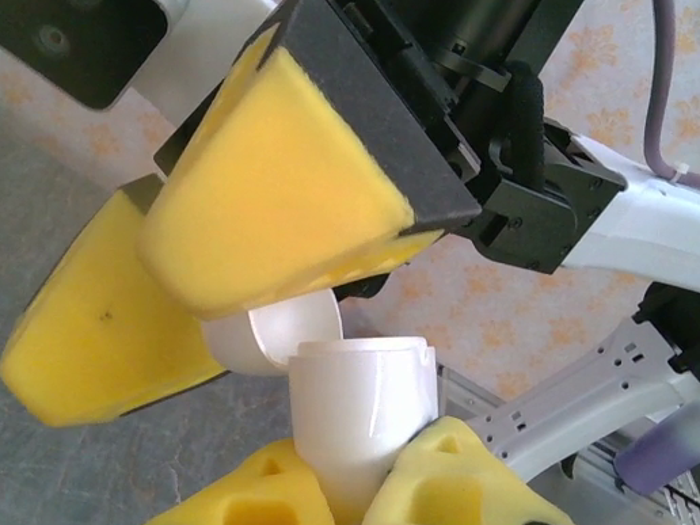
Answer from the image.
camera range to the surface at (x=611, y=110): 63.0 centimetres
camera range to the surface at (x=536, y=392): 44.2 centimetres
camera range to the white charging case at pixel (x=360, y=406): 7.9 centimetres
